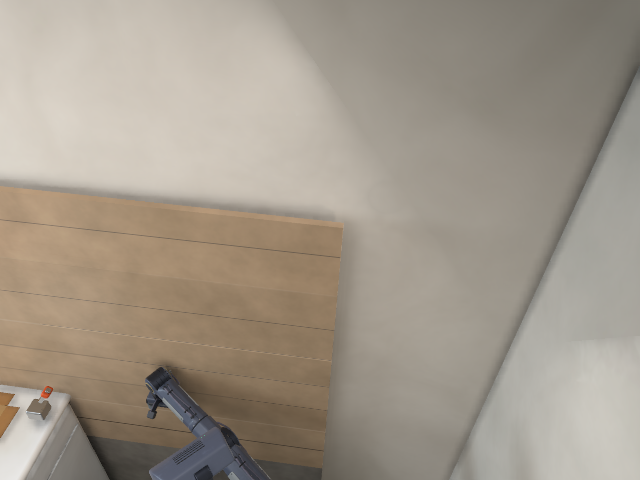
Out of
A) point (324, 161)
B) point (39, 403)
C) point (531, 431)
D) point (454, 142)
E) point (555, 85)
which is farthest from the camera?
point (39, 403)

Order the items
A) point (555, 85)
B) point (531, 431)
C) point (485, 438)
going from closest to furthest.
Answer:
point (555, 85) → point (531, 431) → point (485, 438)

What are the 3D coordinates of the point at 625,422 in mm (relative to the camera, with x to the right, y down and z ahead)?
(549, 328, 907)

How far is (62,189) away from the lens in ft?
4.55

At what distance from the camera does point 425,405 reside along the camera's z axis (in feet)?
6.05

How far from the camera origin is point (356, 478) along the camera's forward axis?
229.0 cm

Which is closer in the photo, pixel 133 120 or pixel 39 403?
pixel 133 120

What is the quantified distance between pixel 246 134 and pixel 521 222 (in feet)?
2.35

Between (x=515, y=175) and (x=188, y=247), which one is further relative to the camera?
(x=188, y=247)

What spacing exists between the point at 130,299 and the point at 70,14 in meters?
0.81

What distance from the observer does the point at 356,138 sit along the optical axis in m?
1.17

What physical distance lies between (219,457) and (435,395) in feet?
2.98

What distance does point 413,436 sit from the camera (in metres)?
2.00

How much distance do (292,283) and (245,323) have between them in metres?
0.25

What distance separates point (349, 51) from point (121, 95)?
542 mm

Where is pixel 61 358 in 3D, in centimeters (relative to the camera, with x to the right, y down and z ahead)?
(-92.3, 42.3, 180.4)

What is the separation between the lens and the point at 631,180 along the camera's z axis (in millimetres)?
976

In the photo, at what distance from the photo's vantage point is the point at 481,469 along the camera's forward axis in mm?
1739

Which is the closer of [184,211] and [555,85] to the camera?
[555,85]

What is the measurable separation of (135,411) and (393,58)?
5.454 ft

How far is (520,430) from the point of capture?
141.5 cm

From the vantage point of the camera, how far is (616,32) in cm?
95.9

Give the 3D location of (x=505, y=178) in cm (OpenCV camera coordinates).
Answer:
(43.8, -14.5, 119.3)
